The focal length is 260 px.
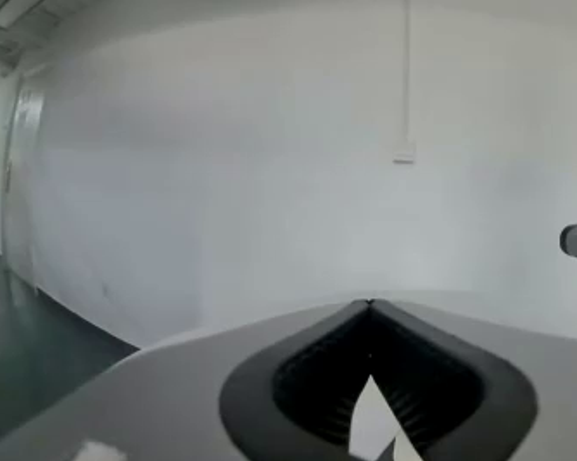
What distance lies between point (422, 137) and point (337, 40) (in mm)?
632

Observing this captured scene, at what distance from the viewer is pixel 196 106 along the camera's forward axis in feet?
4.322

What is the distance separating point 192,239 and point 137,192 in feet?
1.557

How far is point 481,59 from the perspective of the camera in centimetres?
79.3

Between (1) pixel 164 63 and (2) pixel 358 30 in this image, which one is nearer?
(2) pixel 358 30

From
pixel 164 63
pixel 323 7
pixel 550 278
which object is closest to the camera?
pixel 550 278

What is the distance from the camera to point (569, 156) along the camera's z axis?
2.292ft

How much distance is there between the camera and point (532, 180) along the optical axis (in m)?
0.789

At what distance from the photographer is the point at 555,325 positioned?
822 mm

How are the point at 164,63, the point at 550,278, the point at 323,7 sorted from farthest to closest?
the point at 164,63 > the point at 323,7 > the point at 550,278

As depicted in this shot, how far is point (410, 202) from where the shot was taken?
100.2 cm

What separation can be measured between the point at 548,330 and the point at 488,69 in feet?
4.333

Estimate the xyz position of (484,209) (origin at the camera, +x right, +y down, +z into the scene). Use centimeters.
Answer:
(81.4, -5.8, 89.1)

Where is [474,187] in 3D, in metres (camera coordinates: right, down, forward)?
(0.769, -0.160, 0.895)

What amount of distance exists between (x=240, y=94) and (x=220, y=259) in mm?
815

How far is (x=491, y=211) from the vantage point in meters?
0.881

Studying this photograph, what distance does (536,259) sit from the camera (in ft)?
2.716

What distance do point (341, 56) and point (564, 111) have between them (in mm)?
1141

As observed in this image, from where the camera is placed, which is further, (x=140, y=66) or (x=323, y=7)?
(x=140, y=66)

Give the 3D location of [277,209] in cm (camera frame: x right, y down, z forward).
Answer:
(-5.2, -9.2, 121.1)

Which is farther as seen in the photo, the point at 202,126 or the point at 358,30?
the point at 202,126

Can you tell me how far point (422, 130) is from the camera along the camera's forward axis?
3.096 feet

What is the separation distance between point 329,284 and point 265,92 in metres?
0.945
